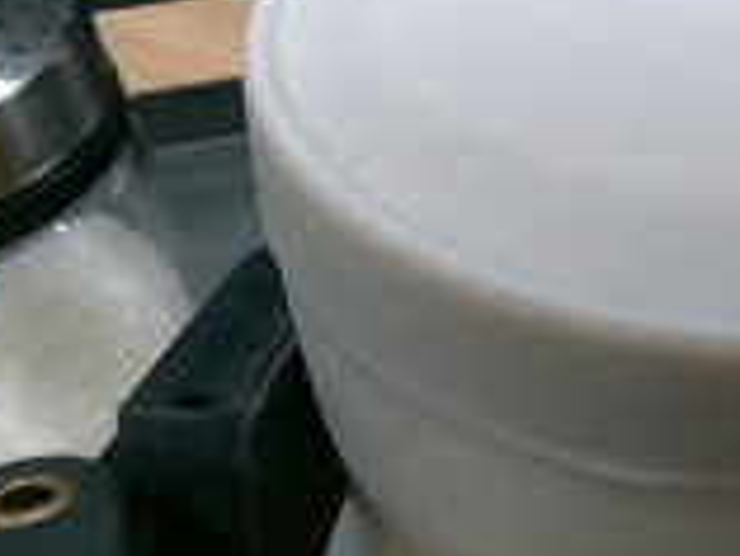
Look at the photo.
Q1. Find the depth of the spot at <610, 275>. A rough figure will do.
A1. 5 centimetres.

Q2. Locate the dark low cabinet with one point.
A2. I don't see any dark low cabinet in this image.

